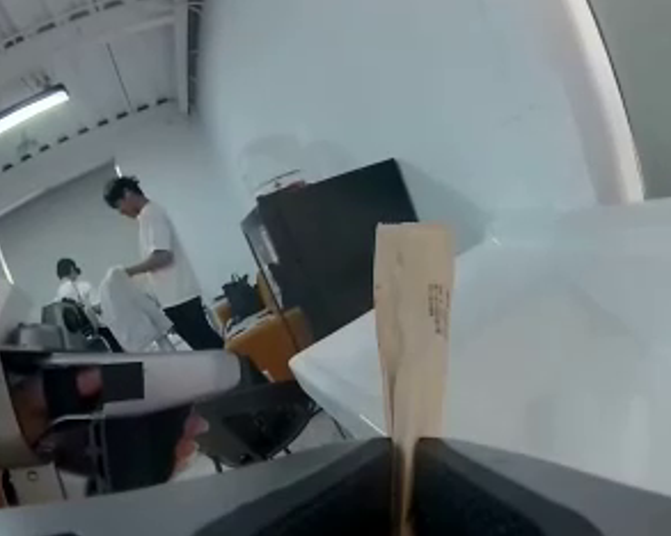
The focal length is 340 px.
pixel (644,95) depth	42cm
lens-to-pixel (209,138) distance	337cm
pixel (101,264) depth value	356cm
